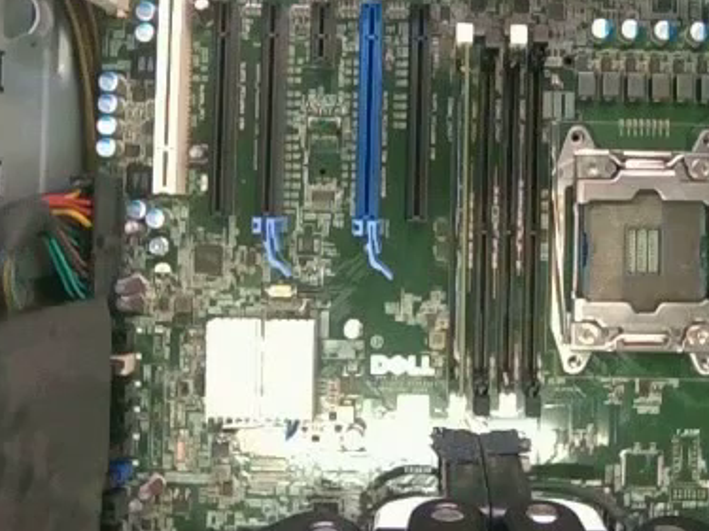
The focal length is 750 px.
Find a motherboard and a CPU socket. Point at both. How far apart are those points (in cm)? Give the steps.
Motherboard: at (483, 169), depth ≈ 31.9 cm
CPU socket: at (645, 282), depth ≈ 31.6 cm
Difference across the image ≈ 8.4 cm
Depth difference = 31.9 - 31.6 = 0.3 cm
Straight-line distance = √(difference across the image² + depth difference²) = √(8.4² + 0.3²) = 8.4 cm
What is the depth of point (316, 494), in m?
0.316
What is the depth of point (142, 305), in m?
0.317
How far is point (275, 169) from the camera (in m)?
0.319
